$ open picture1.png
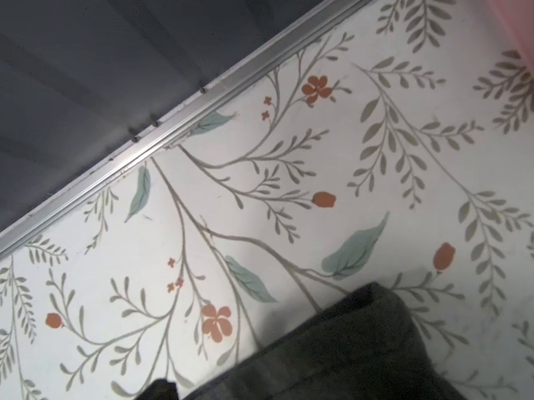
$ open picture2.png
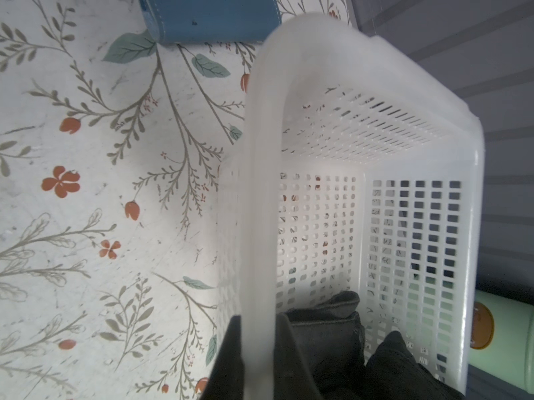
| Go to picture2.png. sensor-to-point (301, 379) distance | 6 cm |
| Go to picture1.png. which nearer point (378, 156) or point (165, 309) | point (378, 156) |
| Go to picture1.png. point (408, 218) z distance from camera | 11 cm |
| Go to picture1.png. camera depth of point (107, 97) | 20 cm |
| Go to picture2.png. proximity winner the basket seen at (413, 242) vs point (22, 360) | point (22, 360) |
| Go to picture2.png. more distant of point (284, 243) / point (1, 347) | point (284, 243) |
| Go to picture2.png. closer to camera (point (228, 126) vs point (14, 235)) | point (14, 235) |
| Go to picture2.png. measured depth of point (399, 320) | 26 cm |
